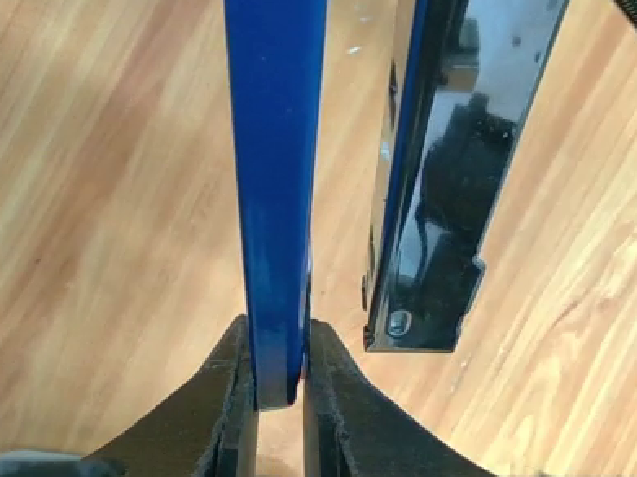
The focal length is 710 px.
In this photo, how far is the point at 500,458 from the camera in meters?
0.270

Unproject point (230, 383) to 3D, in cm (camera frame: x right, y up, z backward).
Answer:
(-1.3, -2.1, -10.3)

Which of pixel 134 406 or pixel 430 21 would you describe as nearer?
pixel 430 21

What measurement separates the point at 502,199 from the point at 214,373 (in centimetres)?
17.6

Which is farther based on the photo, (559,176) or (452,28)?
(559,176)

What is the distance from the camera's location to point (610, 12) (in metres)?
0.266

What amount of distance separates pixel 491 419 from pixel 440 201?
167mm

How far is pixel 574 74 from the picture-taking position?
0.867 ft

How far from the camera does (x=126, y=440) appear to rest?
0.273 ft

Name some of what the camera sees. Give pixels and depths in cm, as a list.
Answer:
- shiny metal staple channel (458, 100): 11.1 cm

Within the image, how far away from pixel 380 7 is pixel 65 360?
0.154 meters

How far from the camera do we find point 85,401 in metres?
0.219

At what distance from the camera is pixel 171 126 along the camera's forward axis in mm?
220

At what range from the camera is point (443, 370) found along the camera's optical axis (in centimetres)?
25.9

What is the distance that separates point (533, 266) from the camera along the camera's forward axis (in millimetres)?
266

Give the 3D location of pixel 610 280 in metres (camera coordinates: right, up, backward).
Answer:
(0.113, -0.017, -0.278)

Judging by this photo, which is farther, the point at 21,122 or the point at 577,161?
the point at 577,161

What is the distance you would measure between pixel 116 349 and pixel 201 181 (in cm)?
6.0
